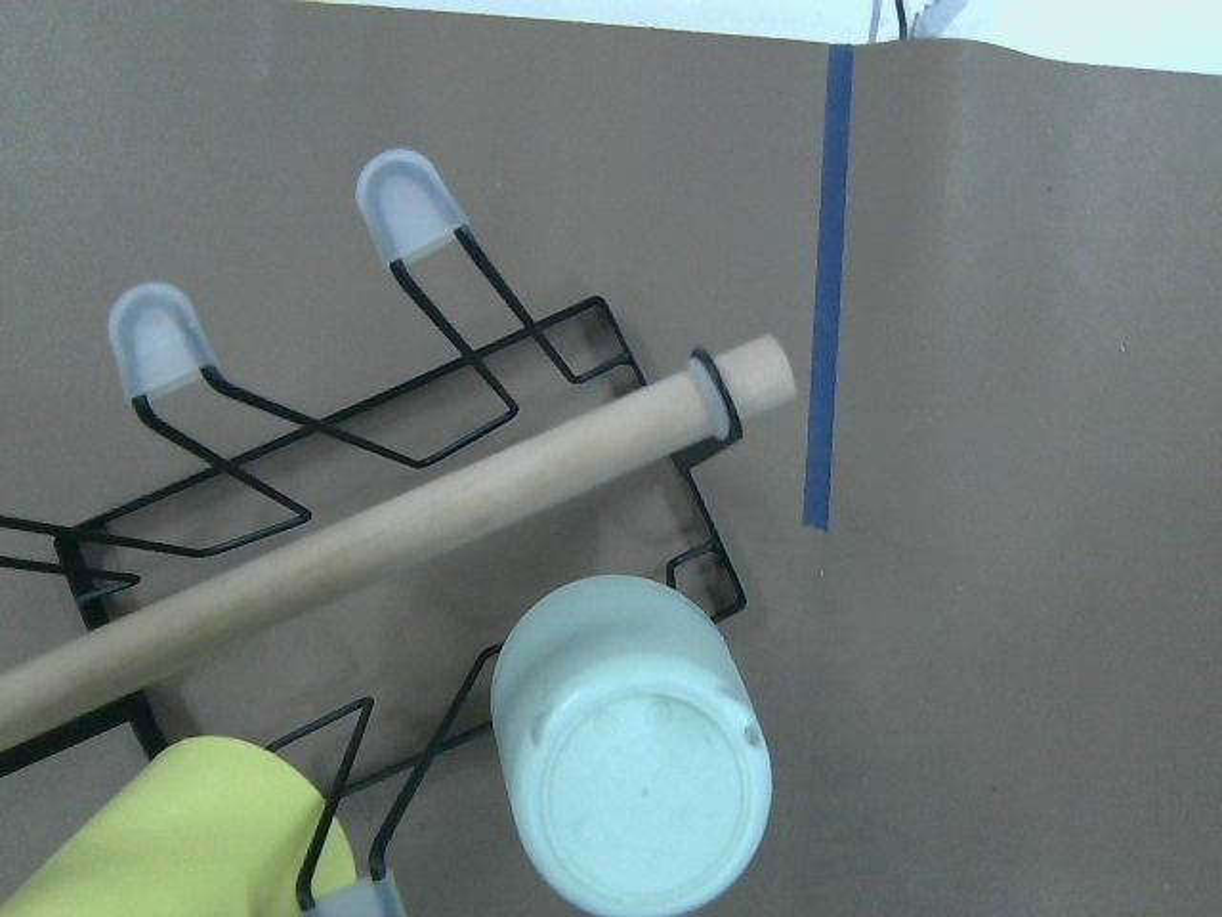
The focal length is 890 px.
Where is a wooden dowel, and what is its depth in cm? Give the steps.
Pixel: (625, 434)
Edge pixels: (334, 525), (360, 584)
Size in pixels = √((360 − 334)² + (584 − 525)²) = 64 px
Actual size ≈ 1.3 cm
Distance from the camera = focal length × actual size / size in pixels = 890 × 1.3 / 64 = 18.1 cm
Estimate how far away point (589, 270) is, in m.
0.36
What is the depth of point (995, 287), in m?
0.36
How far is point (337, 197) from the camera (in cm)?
35.6
